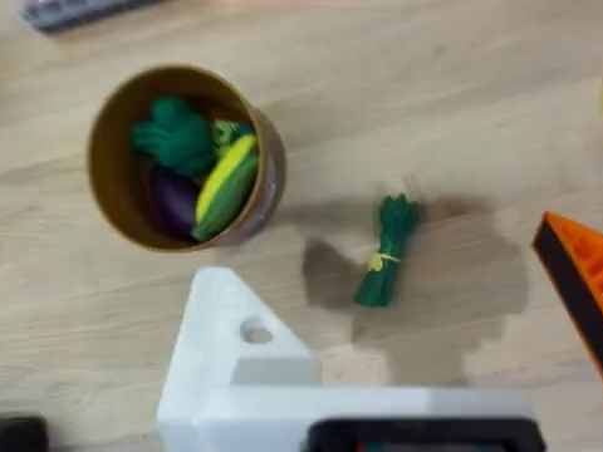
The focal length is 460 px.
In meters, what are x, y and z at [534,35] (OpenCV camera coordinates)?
(0.216, -0.177, 0.419)

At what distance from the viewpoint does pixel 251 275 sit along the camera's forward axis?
430 millimetres

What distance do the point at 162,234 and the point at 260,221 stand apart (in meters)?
0.08

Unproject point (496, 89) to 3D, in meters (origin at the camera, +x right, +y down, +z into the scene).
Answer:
(0.181, -0.126, 0.419)

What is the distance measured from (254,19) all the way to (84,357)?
1.217ft

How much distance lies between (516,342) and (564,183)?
0.15m

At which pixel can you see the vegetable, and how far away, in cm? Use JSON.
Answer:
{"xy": [386, 252], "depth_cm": 39.3}

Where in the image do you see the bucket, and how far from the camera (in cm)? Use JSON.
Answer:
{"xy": [185, 156], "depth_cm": 38.0}

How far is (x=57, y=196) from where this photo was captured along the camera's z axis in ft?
1.55

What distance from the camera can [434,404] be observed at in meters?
0.10

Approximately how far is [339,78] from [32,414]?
435 mm

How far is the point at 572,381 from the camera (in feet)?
1.23

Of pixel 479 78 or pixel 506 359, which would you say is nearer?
pixel 506 359

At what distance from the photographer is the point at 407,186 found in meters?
0.42

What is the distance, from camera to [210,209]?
35.9 cm

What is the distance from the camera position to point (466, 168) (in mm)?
413

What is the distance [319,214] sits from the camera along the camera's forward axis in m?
0.43

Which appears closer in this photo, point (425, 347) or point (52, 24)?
point (425, 347)

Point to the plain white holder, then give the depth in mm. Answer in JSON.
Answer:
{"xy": [226, 365], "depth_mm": 119}

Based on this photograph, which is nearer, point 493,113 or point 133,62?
point 493,113
